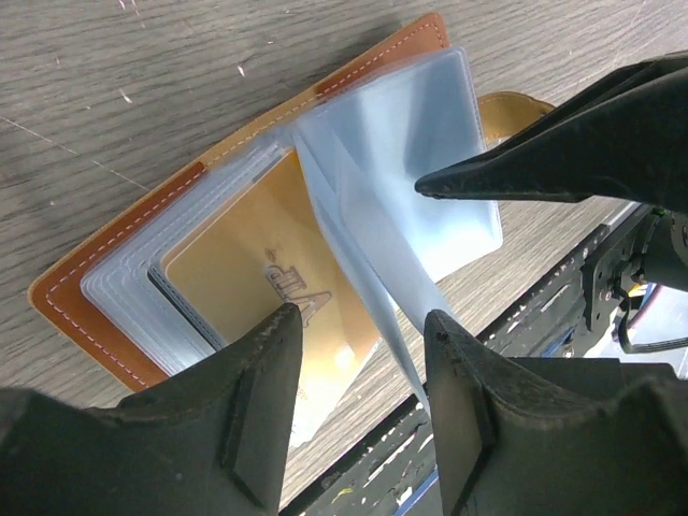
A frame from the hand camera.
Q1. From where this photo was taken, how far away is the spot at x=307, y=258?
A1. 149 millimeters.

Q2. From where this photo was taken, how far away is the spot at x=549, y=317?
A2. 328 millimeters.

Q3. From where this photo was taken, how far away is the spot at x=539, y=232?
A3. 285 millimeters.

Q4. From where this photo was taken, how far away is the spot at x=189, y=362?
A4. 129 millimeters.

